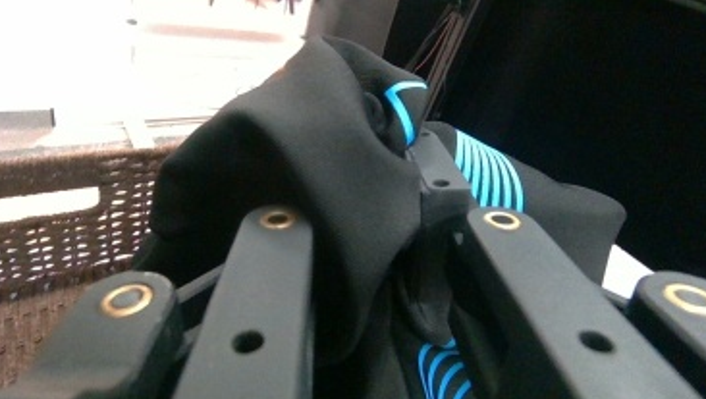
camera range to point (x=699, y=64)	1.13 metres
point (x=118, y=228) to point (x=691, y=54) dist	1.42 metres
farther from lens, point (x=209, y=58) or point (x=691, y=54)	point (x=209, y=58)
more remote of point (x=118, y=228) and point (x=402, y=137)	point (x=118, y=228)
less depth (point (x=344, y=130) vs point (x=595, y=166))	point (x=344, y=130)
